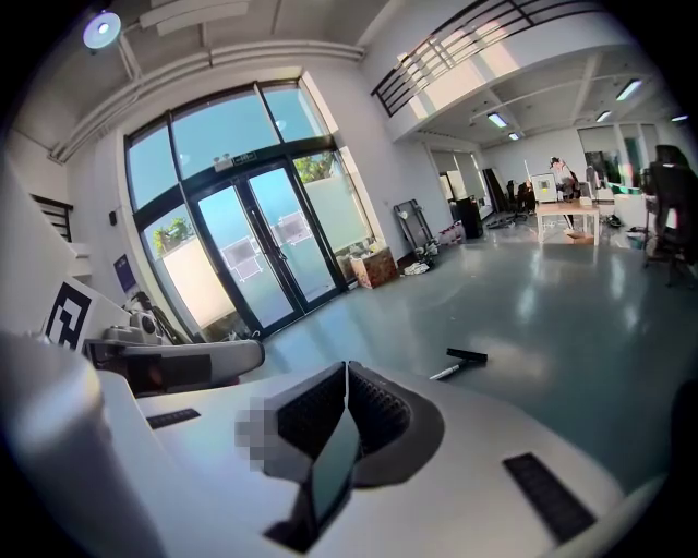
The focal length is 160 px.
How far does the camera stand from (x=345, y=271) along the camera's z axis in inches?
115.46

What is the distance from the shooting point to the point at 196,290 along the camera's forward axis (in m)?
1.922

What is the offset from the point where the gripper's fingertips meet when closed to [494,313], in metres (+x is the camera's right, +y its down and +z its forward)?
(1.193, 0.188, 0.966)

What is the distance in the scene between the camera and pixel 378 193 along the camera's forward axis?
8.757ft

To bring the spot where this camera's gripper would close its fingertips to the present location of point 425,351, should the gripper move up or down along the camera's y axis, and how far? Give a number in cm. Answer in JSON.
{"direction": "down", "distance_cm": 45.0}

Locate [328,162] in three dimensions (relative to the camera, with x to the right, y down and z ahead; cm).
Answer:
(-34.7, -212.9, 251.7)

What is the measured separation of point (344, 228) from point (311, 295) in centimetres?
130.3

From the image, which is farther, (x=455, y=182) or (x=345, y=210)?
(x=455, y=182)

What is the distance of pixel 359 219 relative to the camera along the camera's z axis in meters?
2.925

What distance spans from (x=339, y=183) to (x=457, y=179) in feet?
13.434

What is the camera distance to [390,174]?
272.0 cm

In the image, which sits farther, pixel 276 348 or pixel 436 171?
pixel 436 171

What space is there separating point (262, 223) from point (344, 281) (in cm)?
161.1

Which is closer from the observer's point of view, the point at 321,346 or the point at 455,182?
the point at 321,346

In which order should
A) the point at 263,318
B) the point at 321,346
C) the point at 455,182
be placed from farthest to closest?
the point at 455,182 > the point at 263,318 > the point at 321,346

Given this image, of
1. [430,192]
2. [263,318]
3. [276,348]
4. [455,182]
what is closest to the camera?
[276,348]

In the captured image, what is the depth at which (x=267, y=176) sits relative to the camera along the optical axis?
213.0cm

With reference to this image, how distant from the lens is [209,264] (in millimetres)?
1964

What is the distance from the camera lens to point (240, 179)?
6.438 ft

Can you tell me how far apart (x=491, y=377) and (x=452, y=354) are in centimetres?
28.4

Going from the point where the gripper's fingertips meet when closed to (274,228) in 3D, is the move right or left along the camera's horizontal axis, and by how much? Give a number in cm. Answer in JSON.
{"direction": "left", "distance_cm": 111.2}

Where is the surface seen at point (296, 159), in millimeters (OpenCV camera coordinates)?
(-863, -2046, 2277)

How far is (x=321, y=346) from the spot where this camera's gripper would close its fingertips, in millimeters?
1750

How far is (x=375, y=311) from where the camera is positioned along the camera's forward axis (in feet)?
6.387

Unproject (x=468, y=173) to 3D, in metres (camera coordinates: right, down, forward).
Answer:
(4.125, -3.788, 4.317)

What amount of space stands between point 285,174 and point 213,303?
2265 mm

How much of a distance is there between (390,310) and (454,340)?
2.729 feet
